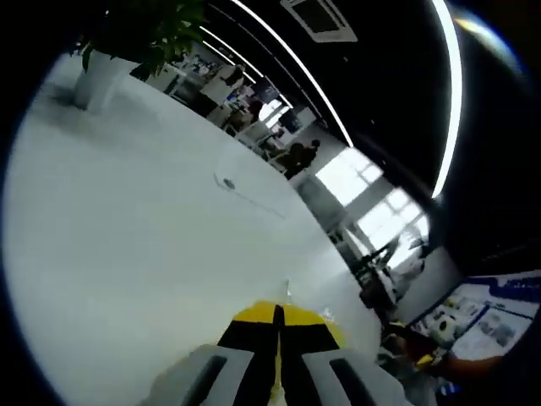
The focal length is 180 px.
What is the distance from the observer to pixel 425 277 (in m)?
2.86

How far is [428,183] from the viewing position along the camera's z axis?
2.84 metres

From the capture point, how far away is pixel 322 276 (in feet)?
1.69

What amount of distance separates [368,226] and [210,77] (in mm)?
4569

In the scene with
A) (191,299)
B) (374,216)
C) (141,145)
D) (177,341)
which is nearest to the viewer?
(177,341)

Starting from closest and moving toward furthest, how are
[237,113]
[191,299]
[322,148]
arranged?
[191,299] < [237,113] < [322,148]

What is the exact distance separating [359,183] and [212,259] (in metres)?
5.07

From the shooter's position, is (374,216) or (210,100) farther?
(374,216)

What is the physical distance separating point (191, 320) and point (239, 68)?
2617mm

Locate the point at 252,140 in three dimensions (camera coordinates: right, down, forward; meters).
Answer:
(-0.415, -1.189, 2.499)

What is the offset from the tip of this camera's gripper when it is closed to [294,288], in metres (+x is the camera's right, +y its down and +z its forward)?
(0.034, 0.092, 0.230)

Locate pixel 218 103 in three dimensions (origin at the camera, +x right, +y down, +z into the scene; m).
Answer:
(-0.826, -1.564, 1.939)

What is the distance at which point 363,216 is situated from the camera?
434.8 cm

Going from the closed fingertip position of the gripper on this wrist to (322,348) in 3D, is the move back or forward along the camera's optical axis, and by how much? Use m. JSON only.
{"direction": "back", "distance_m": 0.068}

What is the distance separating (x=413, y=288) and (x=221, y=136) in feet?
14.37

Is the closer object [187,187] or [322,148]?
[187,187]

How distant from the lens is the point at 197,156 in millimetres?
413

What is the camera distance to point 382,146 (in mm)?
3605

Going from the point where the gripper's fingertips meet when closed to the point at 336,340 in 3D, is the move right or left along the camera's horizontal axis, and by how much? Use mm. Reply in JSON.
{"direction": "right", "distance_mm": 100}

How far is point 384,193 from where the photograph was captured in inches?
164.39

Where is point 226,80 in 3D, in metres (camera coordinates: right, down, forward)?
(-0.696, -1.801, 1.722)

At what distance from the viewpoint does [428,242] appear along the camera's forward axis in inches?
33.07

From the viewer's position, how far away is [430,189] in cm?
282.7

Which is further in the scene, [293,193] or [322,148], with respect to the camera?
[322,148]

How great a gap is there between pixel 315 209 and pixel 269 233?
82.0 centimetres

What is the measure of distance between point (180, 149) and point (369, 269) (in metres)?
1.00

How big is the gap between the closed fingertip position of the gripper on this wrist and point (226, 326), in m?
0.11
